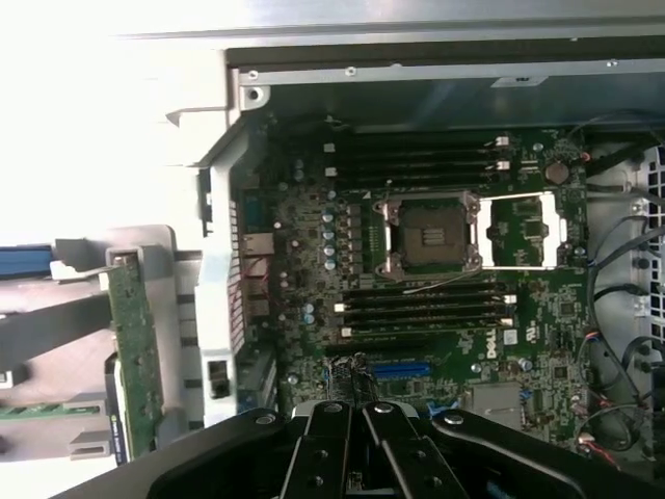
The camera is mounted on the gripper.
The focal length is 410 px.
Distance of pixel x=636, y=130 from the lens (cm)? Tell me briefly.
Roughly 36.6 centimetres.

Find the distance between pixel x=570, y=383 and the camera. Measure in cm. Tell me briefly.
It's roughly 37.0 centimetres from the lens.

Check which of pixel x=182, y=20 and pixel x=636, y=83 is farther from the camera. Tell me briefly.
Pixel x=182, y=20 is further.

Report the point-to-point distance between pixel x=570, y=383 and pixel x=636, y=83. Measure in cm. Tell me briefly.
Looks like 25.4 centimetres.

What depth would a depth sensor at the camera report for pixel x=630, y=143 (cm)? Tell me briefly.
37.4 centimetres, roughly.

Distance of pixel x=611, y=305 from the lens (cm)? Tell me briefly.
It's 37.8 centimetres away.

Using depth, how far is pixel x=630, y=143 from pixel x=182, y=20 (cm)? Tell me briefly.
I get 42.5 centimetres.

